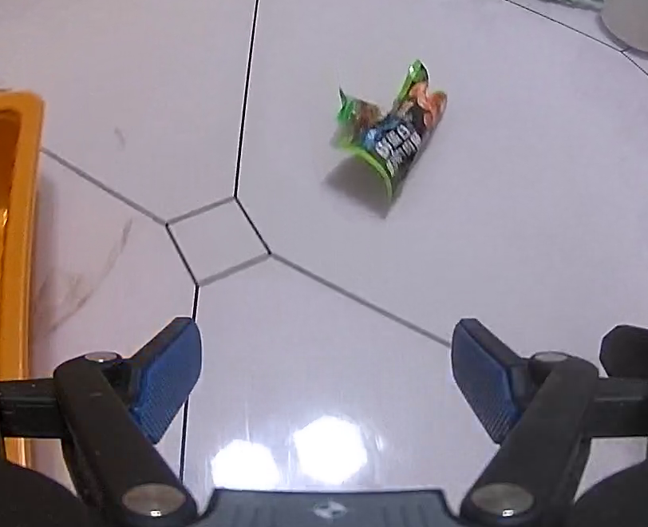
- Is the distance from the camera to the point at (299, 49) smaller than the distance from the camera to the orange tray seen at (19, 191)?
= no
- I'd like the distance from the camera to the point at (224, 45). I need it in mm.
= 430
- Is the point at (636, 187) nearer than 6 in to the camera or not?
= no
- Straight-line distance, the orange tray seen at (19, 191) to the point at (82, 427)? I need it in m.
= 0.212
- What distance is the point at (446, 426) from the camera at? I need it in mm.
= 288
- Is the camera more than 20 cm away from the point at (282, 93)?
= yes
